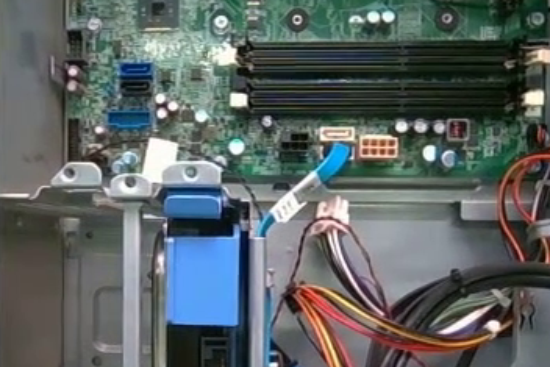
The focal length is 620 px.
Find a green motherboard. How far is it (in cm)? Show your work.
Position in the image: (249, 11)
Opposite edges: (67, 27), (547, 27)
Apparent size = 547 - 67 = 480 px
Actual size ~ 24.5 cm
Depth = focal length * actual size / apparent size = 620 * 24.5 / 480 = 31.6 cm
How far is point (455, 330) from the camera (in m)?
0.306
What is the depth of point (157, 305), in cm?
19.2
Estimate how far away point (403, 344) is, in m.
0.260
